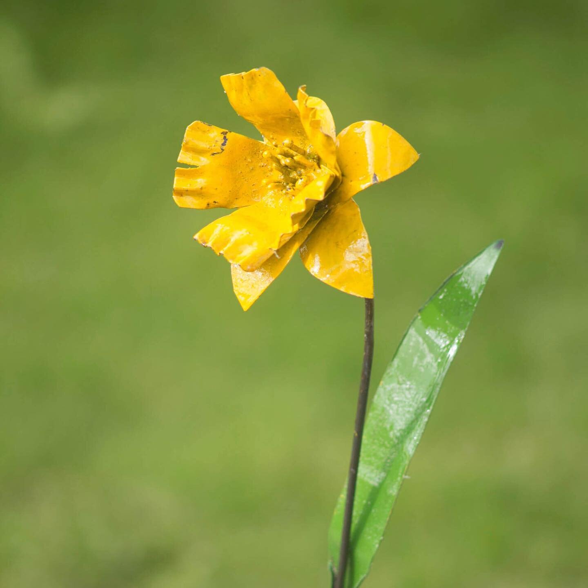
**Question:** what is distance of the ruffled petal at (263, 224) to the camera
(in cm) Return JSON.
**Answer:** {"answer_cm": 41.9}

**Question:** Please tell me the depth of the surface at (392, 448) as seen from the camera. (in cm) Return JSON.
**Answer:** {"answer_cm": 47.3}

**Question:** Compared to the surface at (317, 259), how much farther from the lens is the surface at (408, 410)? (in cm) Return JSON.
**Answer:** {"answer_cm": 6.2}

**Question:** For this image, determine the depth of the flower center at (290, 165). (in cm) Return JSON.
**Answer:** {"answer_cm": 42.2}

